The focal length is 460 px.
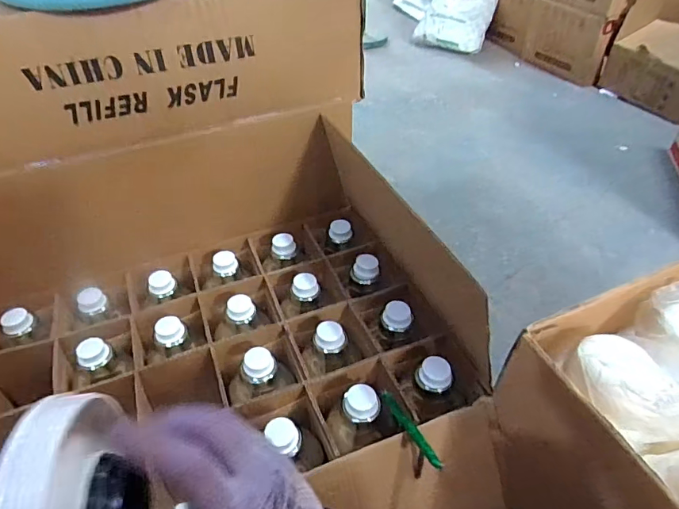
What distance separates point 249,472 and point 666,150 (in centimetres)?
192.3

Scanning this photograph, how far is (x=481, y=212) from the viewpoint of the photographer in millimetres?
1607

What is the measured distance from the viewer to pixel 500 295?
1.47 m

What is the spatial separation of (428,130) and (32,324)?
1.48m

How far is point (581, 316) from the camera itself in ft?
1.83

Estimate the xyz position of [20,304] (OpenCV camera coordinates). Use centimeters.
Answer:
(-52.9, 8.2, 74.2)

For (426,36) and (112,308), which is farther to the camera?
(426,36)

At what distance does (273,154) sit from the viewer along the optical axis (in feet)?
2.55

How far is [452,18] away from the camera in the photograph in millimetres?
1899

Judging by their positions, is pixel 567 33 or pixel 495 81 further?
pixel 495 81

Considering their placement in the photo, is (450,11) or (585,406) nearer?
(585,406)

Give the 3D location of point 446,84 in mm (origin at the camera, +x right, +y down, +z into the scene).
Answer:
(472, -752, 2077)

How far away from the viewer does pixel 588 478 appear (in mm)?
502

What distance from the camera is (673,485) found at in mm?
433

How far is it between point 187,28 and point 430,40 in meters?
1.71

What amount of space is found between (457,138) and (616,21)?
57.3 centimetres

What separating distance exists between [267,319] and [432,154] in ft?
3.90

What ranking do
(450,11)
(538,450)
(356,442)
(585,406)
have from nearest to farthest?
(585,406), (538,450), (356,442), (450,11)

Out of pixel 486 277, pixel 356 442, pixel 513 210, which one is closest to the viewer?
pixel 356 442

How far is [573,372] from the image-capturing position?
21.10 inches

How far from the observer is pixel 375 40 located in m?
2.06

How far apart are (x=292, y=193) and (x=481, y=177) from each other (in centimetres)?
101.5

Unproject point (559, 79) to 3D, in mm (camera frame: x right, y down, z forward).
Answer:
(887, -708, 1925)
